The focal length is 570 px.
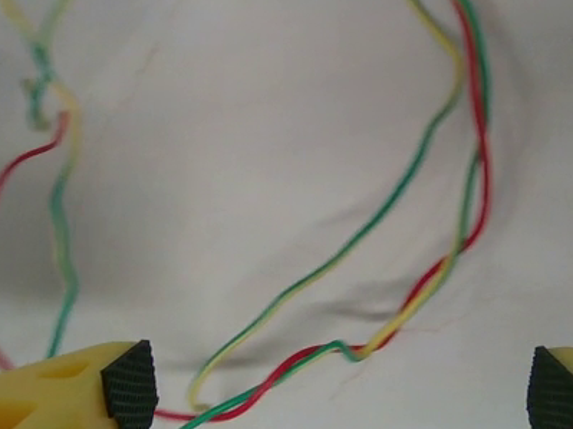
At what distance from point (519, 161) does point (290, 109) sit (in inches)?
3.51

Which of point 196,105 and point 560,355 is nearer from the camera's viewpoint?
point 560,355

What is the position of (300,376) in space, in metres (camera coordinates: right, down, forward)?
(0.006, 0.059, 0.213)

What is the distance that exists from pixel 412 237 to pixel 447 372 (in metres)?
0.045

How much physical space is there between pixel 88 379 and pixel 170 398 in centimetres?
17.6

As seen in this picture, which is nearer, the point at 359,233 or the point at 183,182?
the point at 359,233

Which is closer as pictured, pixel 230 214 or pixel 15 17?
pixel 230 214

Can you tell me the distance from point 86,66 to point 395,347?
0.669 ft

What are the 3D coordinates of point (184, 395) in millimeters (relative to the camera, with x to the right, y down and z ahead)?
(-41, 74, 242)

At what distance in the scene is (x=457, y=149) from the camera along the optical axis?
18.2 cm

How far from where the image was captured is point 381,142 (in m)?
0.197

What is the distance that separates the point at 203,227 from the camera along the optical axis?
0.789 feet

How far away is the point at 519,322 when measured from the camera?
0.171 meters

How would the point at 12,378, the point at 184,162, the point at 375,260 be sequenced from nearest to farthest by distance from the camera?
the point at 12,378 → the point at 375,260 → the point at 184,162

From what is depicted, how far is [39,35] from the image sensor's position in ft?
1.011

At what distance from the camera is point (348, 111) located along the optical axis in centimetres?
20.5

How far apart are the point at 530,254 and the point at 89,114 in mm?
215

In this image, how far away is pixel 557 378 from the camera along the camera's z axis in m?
0.083

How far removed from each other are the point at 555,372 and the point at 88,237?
238 millimetres

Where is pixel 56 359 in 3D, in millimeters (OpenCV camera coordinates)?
(-34, 21, 89)

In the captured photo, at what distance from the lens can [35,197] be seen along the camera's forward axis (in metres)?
0.303

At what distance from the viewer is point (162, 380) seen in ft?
0.819

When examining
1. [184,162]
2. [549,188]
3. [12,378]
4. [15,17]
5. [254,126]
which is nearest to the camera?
[12,378]
